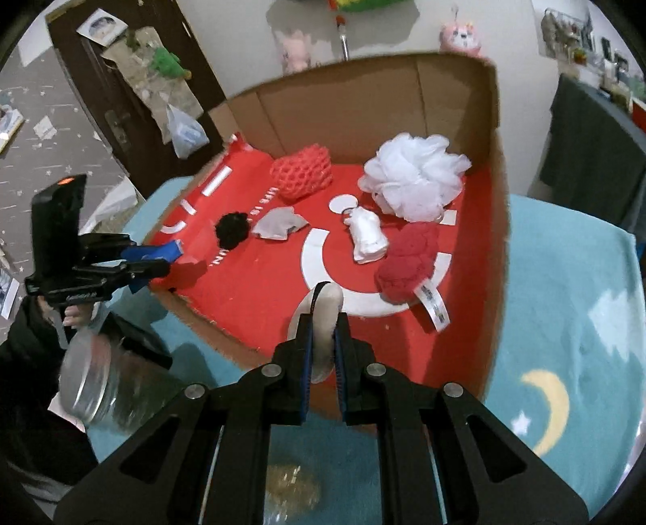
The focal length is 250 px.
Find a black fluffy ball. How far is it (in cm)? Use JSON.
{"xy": [232, 230], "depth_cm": 27.0}
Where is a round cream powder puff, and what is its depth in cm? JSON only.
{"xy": [325, 323], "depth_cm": 11.1}
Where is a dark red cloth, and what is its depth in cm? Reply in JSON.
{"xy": [408, 263], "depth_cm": 15.9}
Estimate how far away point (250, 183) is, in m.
0.34
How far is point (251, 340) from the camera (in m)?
0.19
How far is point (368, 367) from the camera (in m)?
0.07
